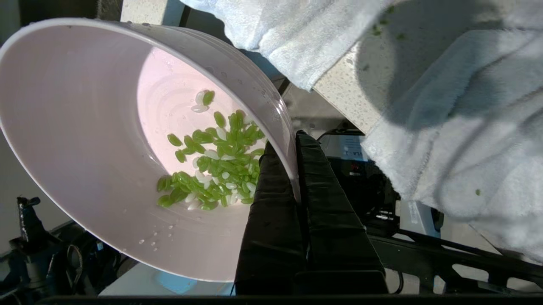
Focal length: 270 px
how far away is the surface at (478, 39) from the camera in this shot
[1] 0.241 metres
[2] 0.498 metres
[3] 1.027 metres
1
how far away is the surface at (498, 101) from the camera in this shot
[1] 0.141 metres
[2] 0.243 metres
2
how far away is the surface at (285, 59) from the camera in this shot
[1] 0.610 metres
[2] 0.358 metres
2
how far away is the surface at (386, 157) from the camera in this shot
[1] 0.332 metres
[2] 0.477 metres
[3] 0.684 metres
1
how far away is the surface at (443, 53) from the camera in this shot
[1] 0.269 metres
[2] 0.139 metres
1
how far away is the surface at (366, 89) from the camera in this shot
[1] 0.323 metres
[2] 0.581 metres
1
